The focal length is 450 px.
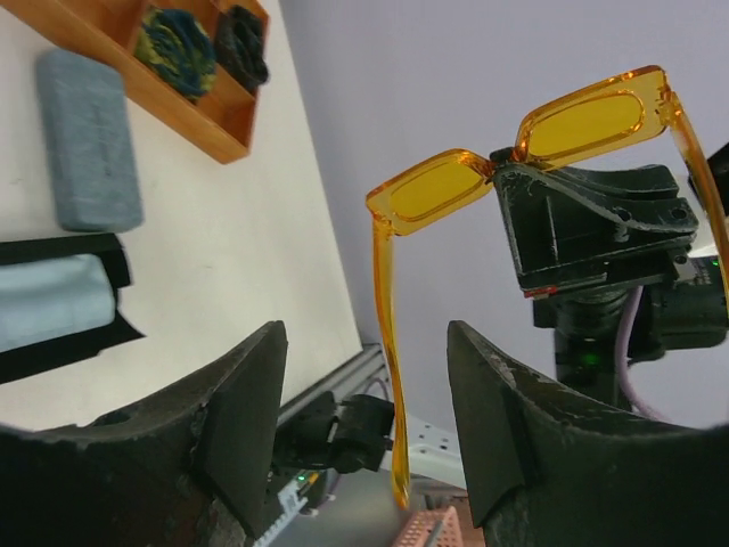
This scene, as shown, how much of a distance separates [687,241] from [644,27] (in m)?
0.547

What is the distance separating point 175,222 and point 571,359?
43.4 cm

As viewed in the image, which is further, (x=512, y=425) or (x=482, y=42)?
(x=482, y=42)

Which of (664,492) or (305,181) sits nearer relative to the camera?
(664,492)

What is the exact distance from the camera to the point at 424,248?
82.2cm

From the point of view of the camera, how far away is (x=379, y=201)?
236 mm

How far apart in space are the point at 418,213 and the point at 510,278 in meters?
0.569

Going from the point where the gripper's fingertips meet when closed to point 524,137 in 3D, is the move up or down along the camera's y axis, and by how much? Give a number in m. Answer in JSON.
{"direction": "up", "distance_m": 0.084}

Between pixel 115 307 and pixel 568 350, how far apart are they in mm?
414

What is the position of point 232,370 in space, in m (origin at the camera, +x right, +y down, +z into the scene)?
(-0.031, 0.022, 0.099)

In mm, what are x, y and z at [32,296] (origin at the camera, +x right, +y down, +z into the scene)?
(-273, 20, 354)

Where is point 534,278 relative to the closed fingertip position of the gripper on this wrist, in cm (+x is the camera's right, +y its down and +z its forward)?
(10.2, -1.6, 12.1)

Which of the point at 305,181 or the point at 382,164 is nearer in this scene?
the point at 305,181

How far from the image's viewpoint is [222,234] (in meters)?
0.570

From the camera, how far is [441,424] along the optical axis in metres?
0.877

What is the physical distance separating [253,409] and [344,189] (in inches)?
30.95

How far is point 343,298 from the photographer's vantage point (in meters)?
0.820

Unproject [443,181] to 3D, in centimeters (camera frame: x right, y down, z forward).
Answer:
(3.7, -4.7, 23.0)

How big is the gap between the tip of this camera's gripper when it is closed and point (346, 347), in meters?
0.659

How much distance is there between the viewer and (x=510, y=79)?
0.713 m

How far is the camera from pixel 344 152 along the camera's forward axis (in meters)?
0.853

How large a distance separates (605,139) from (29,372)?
0.400 meters

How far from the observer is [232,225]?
590 millimetres

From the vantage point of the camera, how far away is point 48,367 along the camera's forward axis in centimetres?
33.2

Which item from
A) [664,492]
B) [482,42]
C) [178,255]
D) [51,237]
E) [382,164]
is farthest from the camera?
[382,164]

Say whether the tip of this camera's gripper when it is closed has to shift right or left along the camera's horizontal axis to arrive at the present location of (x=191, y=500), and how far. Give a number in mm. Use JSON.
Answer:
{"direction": "left", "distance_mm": 26}

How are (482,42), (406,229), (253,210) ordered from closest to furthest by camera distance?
(406,229), (253,210), (482,42)
